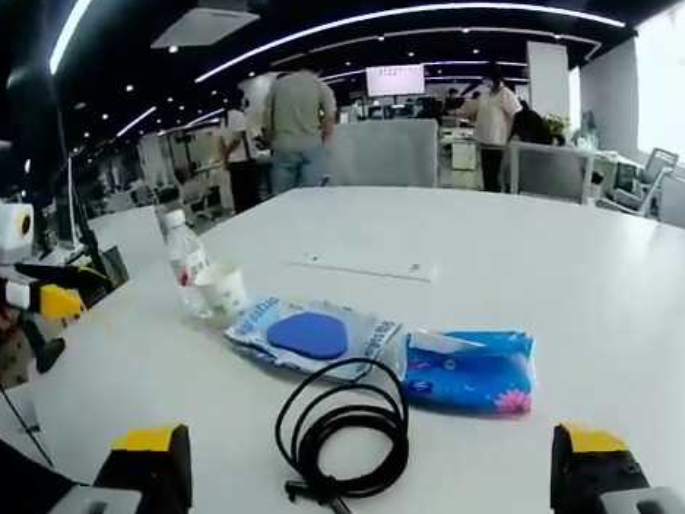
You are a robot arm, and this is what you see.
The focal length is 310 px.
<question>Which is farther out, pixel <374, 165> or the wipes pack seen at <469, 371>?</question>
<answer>Pixel <374, 165>.</answer>
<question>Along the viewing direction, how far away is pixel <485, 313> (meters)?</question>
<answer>Roughly 0.396 meters.</answer>
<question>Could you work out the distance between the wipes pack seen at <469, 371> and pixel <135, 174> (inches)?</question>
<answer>Roughly 230.1 inches.</answer>
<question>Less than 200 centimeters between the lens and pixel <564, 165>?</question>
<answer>Yes.</answer>
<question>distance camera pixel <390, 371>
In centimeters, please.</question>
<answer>Roughly 29.7 centimeters.</answer>
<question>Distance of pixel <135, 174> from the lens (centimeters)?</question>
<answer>Roughly 441.8 centimeters.</answer>
